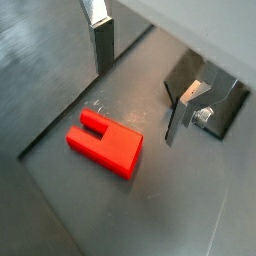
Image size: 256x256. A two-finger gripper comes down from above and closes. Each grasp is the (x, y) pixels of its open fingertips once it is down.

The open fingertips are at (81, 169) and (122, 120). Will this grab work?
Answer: Yes

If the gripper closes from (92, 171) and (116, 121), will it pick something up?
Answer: Yes

